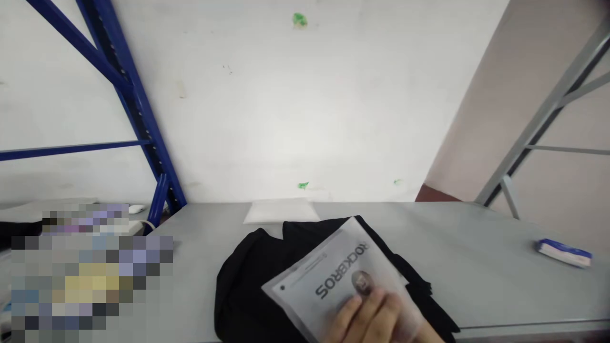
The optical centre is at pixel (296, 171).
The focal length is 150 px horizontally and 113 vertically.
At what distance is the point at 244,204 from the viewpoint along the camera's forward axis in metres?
0.553

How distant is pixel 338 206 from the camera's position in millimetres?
557

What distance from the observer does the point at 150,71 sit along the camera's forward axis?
36.4 centimetres

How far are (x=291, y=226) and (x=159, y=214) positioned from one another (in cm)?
40.8

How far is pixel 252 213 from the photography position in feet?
1.533

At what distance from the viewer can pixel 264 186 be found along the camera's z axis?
548mm

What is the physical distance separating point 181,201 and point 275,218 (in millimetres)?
366

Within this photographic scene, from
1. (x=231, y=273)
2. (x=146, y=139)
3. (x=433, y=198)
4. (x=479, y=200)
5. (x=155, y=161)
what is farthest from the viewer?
(x=433, y=198)

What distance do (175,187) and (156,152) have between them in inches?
6.29

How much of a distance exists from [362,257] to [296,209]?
11.80 inches

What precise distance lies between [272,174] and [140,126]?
39.0cm

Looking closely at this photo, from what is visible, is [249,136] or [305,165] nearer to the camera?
[249,136]

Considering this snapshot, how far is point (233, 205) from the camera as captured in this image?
55.5 centimetres

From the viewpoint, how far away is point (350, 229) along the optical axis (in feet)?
0.851

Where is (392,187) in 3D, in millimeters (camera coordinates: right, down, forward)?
(358, 78, 566)

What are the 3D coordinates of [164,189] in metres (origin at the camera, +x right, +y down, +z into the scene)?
(-0.417, 0.075, 0.482)

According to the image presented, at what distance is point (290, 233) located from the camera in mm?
378

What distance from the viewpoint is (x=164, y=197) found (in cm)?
47.9

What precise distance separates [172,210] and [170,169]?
0.216 metres

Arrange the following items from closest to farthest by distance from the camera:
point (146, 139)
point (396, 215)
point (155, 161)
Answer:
point (146, 139) < point (155, 161) < point (396, 215)

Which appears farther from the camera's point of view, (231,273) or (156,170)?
(156,170)

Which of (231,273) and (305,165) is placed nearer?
(231,273)

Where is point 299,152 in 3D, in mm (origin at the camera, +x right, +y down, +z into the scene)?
(11, -85, 502)
